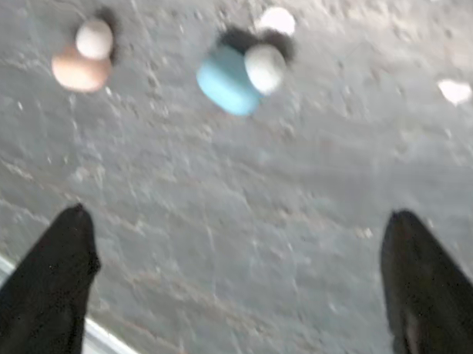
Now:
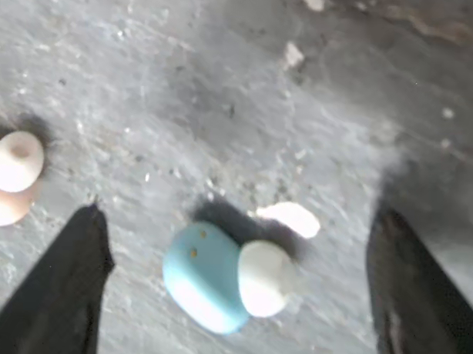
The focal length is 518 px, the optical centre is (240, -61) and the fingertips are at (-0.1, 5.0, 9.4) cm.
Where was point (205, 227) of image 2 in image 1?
[222, 49]
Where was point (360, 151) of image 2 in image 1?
out of view
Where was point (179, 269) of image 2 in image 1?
[207, 70]
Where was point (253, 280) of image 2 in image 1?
[256, 70]
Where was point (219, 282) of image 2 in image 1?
[236, 76]
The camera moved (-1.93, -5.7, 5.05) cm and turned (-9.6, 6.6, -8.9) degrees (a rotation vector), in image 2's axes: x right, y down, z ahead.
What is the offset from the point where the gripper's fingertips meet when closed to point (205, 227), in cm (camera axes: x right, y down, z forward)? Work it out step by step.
Same point in image 1: (222, 49)
Lens distortion: small
Corrected for the turn = (222, 49) rotated by (9.6, -6.6, 8.9) degrees = (153, -47)
Shift in y = -47 - 227 = -274 px
Pixels from centre = -47 - (-61) = 14 px
Depth = (focal length × move down - pixels from centre × move ahead) / shift = (518 × (-5.7) - 14 × 5.05) / (-274) = (-2952.6 - 70.7) / (-274) = -3023.3 / (-274) = 11.0 cm
Right of the camera ≈ -0.7 cm
Down from the camera ≈ 5.7 cm
From the fingertips = (right, down, depth) - fingertips = (-0.7, 5.7, 11.0) - (-0.1, 5.0, 9.4) = (-0.6, 0.7, 1.6) cm
Between the fingers? maybe
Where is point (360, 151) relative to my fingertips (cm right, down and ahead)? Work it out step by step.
Same point in image 1: out of view, so can't triangulate
Estimated depth ≈ 9.3 cm
Right of the camera ≈ 2.2 cm
Down from the camera ≈ 3.6 cm
From the fingertips = (right, down, depth) - fingertips = (2.2, 3.6, 9.3) - (-0.1, 5.0, 9.4) = (2.3, -1.4, -0.1) cm
Between the fingers? maybe
